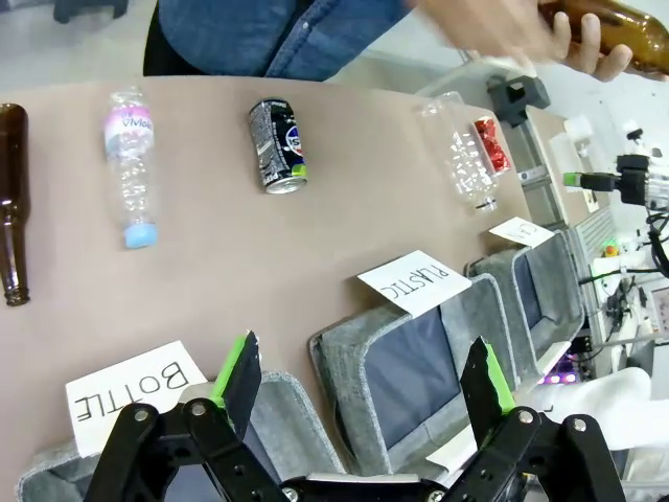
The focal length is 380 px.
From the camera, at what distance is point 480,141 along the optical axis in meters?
0.755

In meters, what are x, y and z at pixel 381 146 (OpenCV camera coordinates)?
(0.074, -0.177, 0.593)

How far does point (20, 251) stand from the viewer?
26.1cm

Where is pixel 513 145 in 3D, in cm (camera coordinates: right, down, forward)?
(147.5, -91.2, 280.4)

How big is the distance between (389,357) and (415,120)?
0.428m

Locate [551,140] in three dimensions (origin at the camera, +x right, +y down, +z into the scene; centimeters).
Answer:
(103.2, -55.2, 154.8)

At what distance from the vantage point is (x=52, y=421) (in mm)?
267

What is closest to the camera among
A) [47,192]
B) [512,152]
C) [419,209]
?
[47,192]

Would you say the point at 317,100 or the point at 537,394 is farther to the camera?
the point at 537,394

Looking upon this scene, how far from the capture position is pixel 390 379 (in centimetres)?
49.3

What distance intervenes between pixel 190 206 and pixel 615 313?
2.120 metres

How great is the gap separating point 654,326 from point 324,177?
2687mm

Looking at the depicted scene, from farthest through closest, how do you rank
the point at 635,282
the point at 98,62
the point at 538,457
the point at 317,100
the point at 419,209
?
the point at 635,282, the point at 98,62, the point at 419,209, the point at 317,100, the point at 538,457

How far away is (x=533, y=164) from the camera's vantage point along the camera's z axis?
2677mm

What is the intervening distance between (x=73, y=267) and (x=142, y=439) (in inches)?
12.39

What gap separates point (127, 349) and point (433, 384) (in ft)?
1.403

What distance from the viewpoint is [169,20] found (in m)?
0.442

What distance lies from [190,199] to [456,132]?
0.566 meters

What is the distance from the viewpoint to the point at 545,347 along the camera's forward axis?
2.262ft

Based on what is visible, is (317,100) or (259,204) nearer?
(259,204)

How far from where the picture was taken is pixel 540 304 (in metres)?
0.783

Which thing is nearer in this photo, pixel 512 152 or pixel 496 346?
pixel 496 346

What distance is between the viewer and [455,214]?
670 mm
